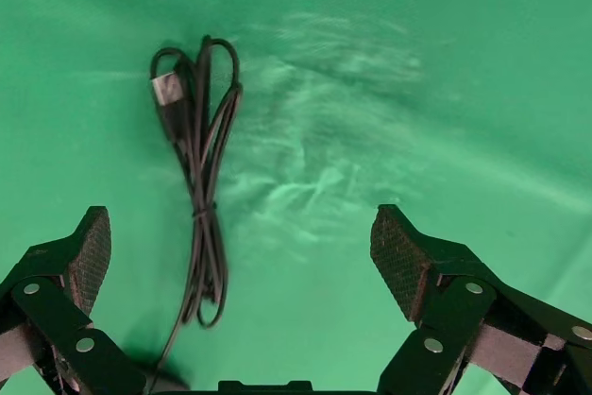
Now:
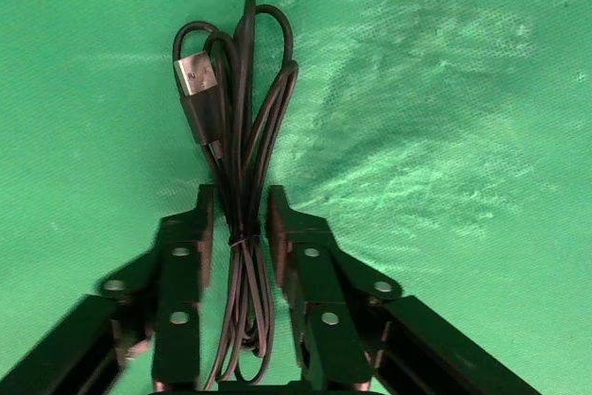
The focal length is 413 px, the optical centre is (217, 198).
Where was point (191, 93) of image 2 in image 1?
[163, 103]
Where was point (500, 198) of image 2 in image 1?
[405, 187]
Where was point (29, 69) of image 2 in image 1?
[38, 82]
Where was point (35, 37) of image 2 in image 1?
[43, 57]
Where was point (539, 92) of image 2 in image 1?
[430, 107]
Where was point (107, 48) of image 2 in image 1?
[99, 67]
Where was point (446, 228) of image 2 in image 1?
[365, 208]
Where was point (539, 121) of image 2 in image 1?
[431, 129]
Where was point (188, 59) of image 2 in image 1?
[161, 77]
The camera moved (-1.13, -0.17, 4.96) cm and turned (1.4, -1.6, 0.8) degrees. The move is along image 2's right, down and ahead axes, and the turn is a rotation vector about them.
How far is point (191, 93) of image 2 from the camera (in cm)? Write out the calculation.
Same point in image 1: (163, 103)
Lens distortion: small
Corrected for the turn = (163, 103) rotated by (-1.4, 1.6, -0.8) degrees = (174, 115)
Disparity in y = 115 - 93 = 22 px
Pixels from centre = 115 - 198 = -83 px
Depth = (focal length * move down - pixels from centre * move ahead) / disparity = (413 * (-0.17) - (-83) * 4.96) / 22 = (-70.21 - (-411.68)) / 22 = 341.47 / 22 = 15.5 cm
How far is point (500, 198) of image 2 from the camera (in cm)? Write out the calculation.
Same point in image 1: (405, 187)
Lens distortion: small
Corrected for the turn = (405, 187) rotated by (-1.4, 1.6, -0.8) degrees = (419, 194)
Disparity in x = 419 - 500 = -81 px
Pixels from centre = 419 - 217 = 202 px
Depth = (focal length * move right - pixels from centre * move ahead) / disparity = (413 * (-1.13) - 202 * 4.96) / (-81) = (-466.69 - 1001.92) / (-81) = -1468.61 / (-81) = 18.1 cm
